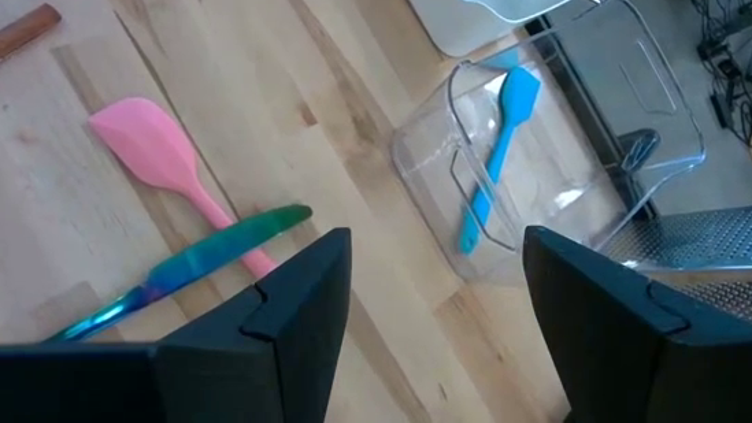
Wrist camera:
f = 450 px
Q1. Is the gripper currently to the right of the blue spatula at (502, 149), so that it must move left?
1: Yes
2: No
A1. 2

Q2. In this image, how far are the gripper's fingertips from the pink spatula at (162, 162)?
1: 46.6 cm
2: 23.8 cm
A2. 2

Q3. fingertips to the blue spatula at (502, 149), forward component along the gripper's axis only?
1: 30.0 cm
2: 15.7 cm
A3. 1

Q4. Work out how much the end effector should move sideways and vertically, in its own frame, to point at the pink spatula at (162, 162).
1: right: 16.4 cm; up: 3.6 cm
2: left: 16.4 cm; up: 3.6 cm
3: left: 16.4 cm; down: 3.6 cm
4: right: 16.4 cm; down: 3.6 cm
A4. 3

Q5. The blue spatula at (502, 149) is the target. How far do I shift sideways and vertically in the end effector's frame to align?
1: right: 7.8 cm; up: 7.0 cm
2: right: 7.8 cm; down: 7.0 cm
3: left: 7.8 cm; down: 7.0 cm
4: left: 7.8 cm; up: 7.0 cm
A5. 2

